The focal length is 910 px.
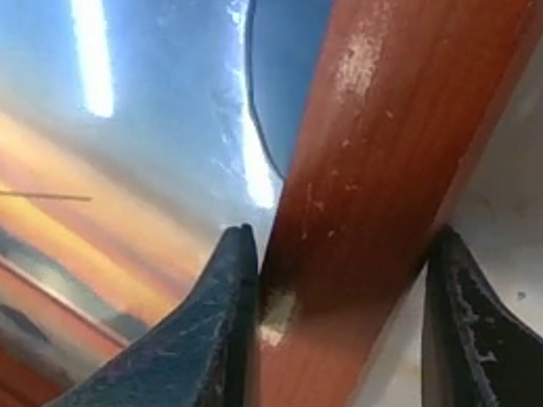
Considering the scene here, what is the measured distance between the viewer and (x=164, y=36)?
0.15 metres

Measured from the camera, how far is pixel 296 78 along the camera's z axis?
0.14 meters

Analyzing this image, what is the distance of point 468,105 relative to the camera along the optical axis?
10.4 cm

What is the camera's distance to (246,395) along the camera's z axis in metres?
0.08

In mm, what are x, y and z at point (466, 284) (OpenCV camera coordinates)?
(24, 10, 111)

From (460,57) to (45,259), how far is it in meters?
0.15

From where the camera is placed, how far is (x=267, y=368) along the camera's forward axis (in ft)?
0.30

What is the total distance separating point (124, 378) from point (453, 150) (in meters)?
0.05

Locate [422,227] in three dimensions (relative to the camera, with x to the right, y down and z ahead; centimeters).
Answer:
(2.0, 0.3, 12.1)

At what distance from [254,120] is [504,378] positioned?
0.256 feet

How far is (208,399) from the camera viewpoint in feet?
0.28

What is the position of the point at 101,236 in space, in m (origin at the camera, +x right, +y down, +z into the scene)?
(-0.036, 0.007, 0.206)

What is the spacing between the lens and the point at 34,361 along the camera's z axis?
0.28 m

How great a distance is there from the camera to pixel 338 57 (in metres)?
0.11

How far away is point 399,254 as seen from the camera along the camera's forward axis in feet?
0.41

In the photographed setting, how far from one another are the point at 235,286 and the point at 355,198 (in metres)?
0.02

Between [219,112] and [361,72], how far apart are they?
0.176ft
